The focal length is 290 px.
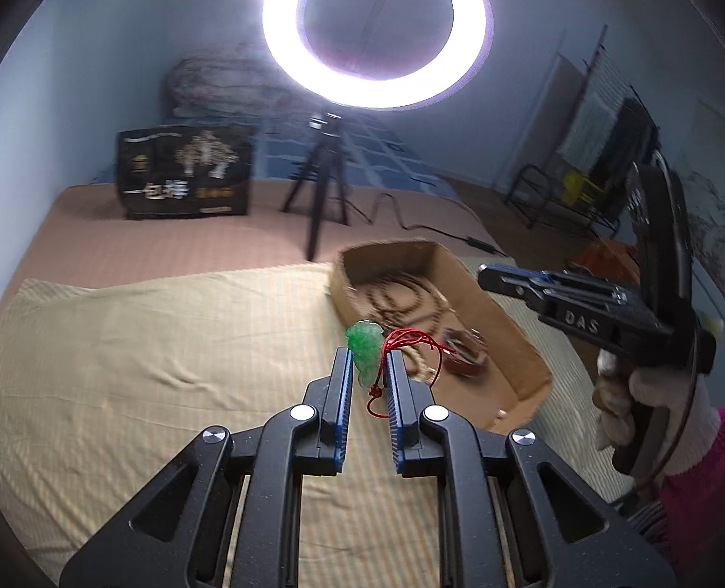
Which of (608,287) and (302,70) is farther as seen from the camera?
(302,70)

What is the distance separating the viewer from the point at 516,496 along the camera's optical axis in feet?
0.166

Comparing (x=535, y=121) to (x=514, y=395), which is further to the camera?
(x=535, y=121)

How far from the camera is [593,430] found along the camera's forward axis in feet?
0.988

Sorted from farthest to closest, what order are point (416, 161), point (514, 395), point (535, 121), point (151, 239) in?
point (535, 121) > point (416, 161) > point (151, 239) > point (514, 395)

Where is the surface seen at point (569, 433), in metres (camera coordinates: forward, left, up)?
(0.291, -0.289, -0.200)

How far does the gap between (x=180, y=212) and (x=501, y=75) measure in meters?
1.990

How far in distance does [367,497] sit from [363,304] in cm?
22.2

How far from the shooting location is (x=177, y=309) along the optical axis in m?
0.279

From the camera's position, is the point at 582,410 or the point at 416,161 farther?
the point at 416,161

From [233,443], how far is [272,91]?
113.9cm

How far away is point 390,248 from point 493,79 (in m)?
1.817

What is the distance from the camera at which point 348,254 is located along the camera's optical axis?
332mm

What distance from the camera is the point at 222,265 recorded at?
34.8 cm

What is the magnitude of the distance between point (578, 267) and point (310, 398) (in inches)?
72.70

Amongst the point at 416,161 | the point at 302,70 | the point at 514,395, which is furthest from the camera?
the point at 416,161

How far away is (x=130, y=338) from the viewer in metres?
0.233

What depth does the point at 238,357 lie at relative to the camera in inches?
10.52

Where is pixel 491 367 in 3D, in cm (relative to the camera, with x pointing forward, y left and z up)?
(33.5, -16.5, -9.5)

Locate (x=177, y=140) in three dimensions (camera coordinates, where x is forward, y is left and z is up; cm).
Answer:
(31.0, 27.0, 22.1)

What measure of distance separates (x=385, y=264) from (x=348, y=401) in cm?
30.3

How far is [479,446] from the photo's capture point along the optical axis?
64 millimetres

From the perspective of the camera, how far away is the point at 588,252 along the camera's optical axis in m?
1.296
